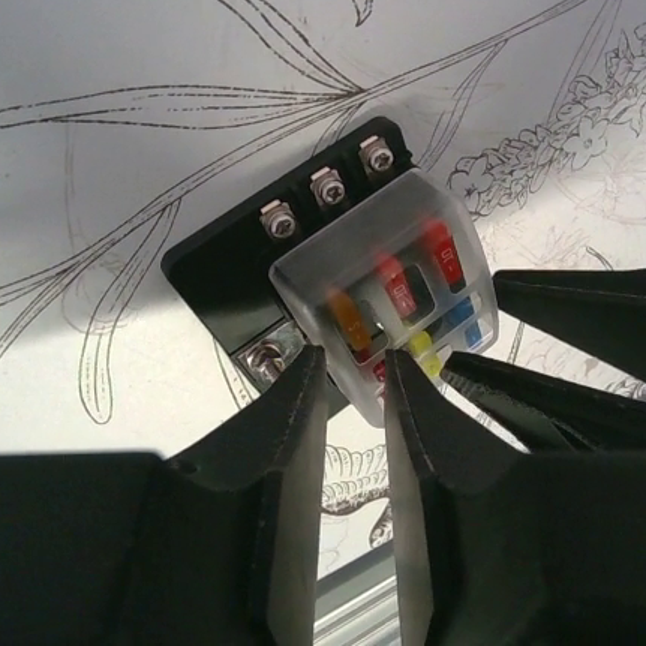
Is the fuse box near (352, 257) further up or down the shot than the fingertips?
Up.
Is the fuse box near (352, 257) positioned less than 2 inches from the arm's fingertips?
Yes.
